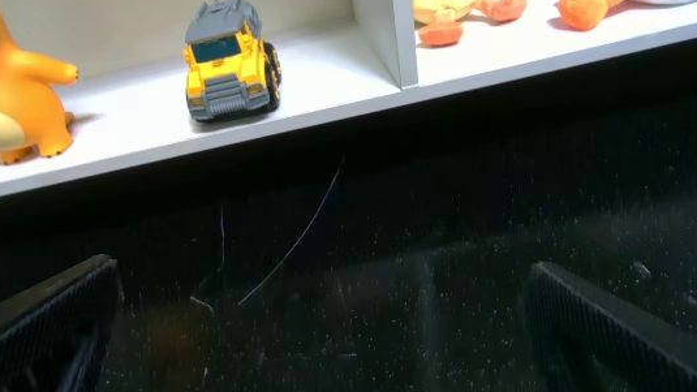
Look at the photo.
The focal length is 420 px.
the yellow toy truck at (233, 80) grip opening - 6.6 centimetres
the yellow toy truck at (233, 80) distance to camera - 28.1 centimetres
